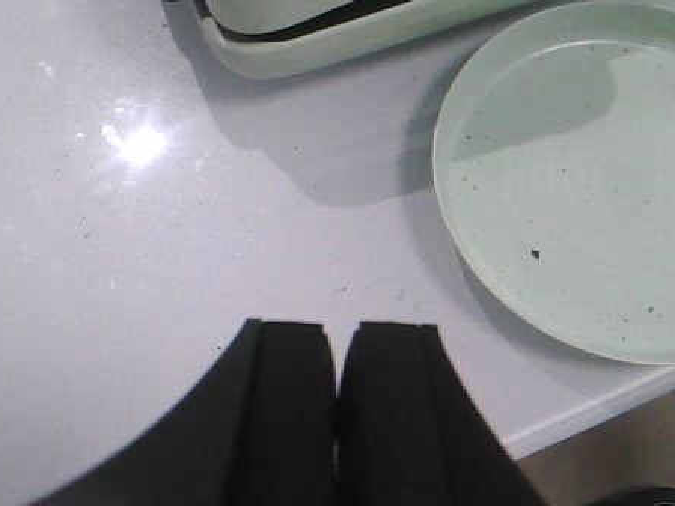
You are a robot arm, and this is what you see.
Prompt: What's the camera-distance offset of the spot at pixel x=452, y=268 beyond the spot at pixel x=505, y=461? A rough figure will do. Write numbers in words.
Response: twenty-seven centimetres

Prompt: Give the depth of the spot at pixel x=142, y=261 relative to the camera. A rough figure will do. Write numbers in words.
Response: thirty-five centimetres

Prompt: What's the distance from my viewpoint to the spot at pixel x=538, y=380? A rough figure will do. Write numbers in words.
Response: thirty-three centimetres

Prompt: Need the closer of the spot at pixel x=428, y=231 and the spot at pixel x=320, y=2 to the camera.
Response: the spot at pixel x=320, y=2

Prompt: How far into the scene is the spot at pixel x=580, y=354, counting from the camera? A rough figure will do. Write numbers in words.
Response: thirty-four centimetres

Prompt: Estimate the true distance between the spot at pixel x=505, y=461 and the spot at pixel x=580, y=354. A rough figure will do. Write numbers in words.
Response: twenty-seven centimetres

